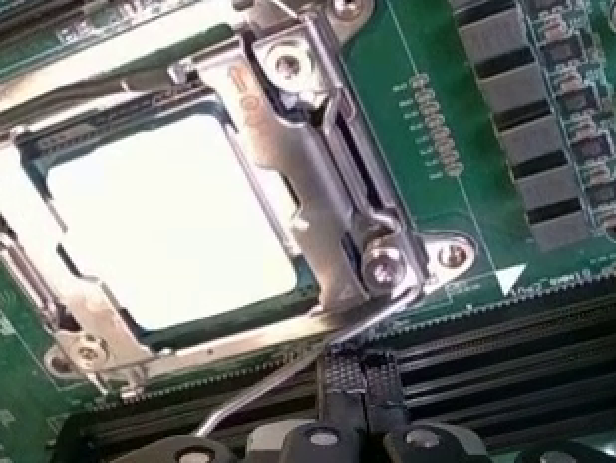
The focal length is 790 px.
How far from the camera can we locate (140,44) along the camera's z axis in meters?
0.138

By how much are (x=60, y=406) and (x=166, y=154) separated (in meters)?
0.084

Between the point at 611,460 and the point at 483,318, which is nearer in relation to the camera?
the point at 611,460

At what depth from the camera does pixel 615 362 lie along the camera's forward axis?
0.166 metres

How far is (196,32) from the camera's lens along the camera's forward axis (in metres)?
0.136

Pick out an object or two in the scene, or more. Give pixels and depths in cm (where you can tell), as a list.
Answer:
- cpu (182, 216): 15.1 cm
- thin wire lever (276, 382)

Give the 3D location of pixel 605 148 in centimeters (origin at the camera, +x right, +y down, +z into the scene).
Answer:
(5.4, -1.5, 14.3)

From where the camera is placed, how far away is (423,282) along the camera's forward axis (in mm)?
160

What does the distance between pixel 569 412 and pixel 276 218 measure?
7.8 cm

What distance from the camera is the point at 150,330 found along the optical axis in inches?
6.73

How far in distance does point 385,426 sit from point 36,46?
0.090 meters

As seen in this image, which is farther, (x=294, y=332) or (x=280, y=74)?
(x=294, y=332)

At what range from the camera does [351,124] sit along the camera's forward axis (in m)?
0.139

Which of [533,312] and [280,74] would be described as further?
[533,312]

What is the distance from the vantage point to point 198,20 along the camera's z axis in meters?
0.135

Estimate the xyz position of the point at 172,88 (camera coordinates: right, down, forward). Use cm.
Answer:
(-2.4, -2.6, 13.9)

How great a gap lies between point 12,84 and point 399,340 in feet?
0.312

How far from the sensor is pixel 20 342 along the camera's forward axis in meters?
0.185
